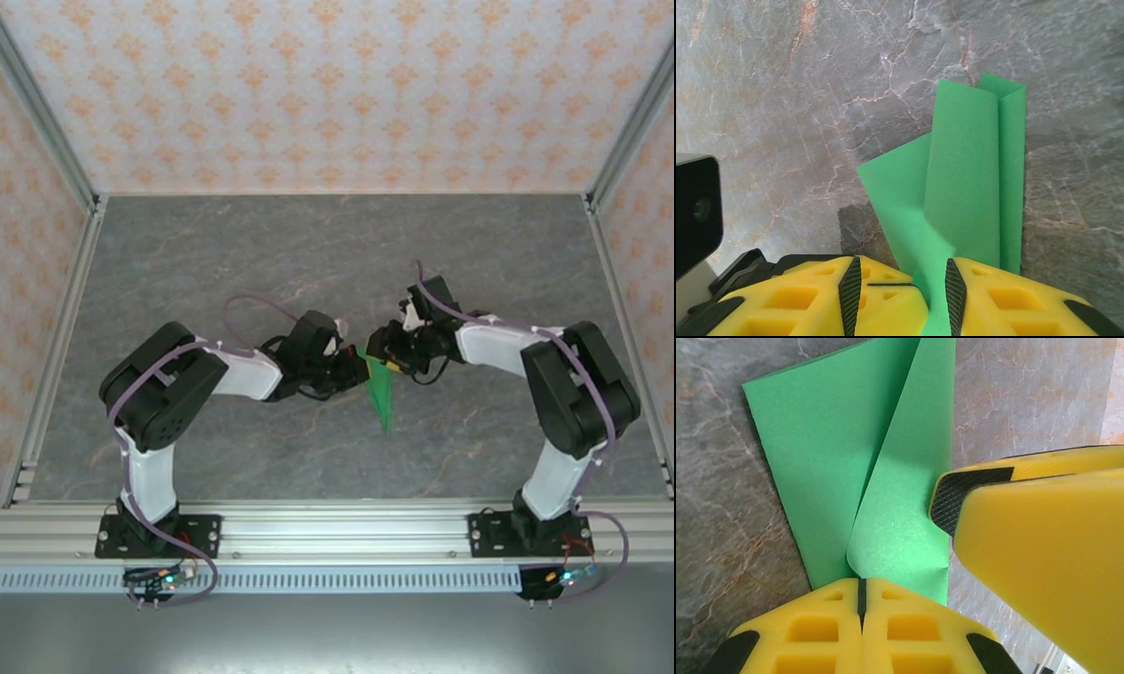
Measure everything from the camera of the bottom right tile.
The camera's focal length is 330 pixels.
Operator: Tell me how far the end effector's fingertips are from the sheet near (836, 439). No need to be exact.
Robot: It's 5 centimetres.
